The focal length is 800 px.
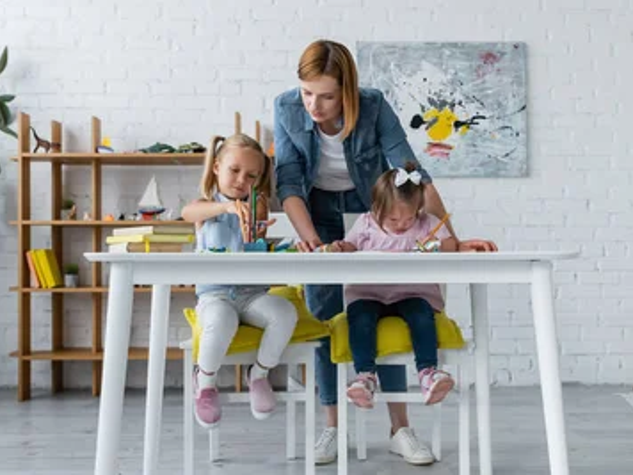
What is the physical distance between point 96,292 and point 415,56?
189 centimetres

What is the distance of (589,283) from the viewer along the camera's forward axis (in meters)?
3.89

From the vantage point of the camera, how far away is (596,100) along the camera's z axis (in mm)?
3915

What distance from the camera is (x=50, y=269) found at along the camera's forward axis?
3.68m

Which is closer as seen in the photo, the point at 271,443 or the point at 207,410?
the point at 207,410

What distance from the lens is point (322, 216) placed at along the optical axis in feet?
7.86

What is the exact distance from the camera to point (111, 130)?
392cm

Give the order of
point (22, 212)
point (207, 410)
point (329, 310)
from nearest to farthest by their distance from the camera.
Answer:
point (207, 410), point (329, 310), point (22, 212)

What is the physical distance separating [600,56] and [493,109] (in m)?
0.60

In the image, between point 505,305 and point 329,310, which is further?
point 505,305

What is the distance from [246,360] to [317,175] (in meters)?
0.59

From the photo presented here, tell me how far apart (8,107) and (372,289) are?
2.40 m

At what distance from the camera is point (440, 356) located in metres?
2.12

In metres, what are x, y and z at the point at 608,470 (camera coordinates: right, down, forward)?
(0.84, 0.67, 2.28)

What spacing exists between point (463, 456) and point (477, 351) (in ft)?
0.93

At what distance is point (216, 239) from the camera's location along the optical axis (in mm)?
2180

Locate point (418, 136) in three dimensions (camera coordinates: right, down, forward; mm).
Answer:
(496, -491, 3880)

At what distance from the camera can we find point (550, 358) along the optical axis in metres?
1.61

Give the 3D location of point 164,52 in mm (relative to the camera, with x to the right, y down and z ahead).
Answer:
(-743, -904, 3930)

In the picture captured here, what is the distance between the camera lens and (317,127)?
2236 millimetres

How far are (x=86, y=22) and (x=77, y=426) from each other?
6.58 feet

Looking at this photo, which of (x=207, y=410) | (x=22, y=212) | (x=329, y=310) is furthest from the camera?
(x=22, y=212)

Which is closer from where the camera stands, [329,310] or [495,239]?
[329,310]
